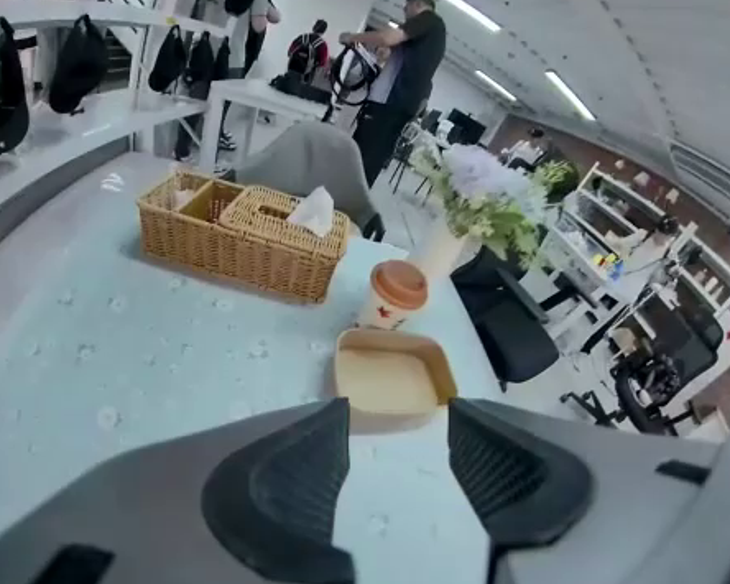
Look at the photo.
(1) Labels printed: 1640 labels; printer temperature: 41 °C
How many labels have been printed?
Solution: 1640 labels have been printed.
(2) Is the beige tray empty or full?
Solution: Empty
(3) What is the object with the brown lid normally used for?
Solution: Holding a drink
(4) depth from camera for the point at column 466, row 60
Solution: 400.0cm
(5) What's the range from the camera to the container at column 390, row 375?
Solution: 35.4cm
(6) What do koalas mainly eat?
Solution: Eucalyptus leaves
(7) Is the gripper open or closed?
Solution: Open
